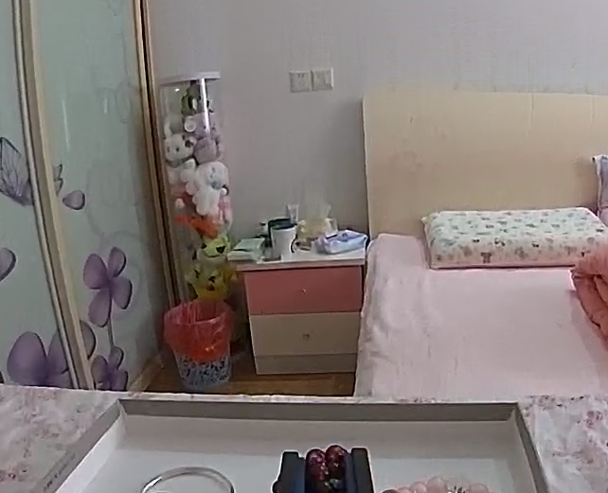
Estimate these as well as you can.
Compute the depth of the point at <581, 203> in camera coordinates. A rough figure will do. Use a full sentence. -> From where the picture was taken, the point at <581, 203> is about 7 feet away.
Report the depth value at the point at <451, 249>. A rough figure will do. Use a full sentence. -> The camera is separated from the point at <451, 249> by 6 feet.
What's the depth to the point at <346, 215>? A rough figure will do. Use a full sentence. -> The point at <346, 215> sits 8 feet from the camera.
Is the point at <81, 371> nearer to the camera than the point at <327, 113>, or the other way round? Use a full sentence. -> Out of the point at <327, 113> and the point at <81, 371>, closest to the camera is the point at <81, 371>.
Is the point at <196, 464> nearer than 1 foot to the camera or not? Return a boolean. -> False
